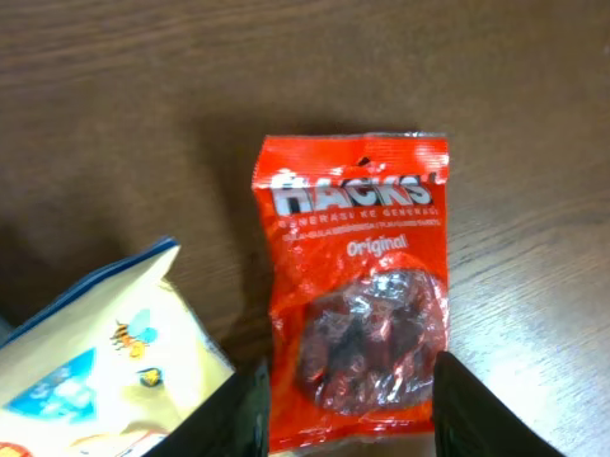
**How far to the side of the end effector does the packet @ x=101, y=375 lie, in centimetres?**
9.0 centimetres to the left, approximately.

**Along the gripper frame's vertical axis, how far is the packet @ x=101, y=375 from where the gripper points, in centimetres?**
Shift 4.0 centimetres down.

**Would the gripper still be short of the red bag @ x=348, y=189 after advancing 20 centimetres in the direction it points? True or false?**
False.

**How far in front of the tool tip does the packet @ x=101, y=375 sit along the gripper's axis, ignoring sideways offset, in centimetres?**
It's 3.8 centimetres.

